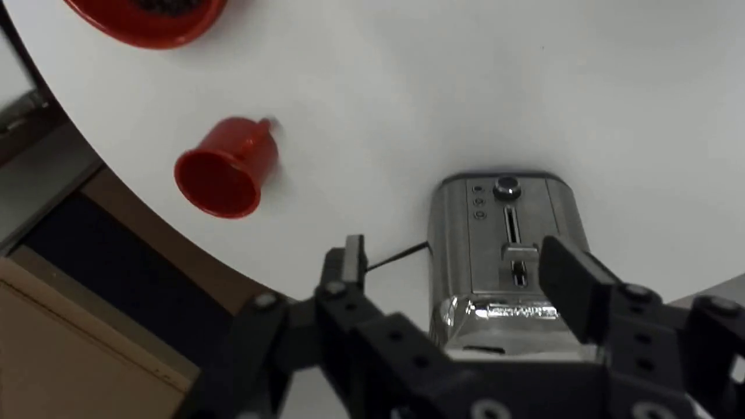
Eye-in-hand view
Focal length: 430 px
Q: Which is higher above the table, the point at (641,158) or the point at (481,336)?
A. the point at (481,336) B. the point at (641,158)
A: A
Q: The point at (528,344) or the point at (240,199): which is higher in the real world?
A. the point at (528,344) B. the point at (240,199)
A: A
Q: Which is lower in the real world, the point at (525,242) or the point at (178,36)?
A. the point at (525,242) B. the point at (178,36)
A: B
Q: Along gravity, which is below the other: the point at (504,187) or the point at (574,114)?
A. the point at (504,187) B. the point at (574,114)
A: B
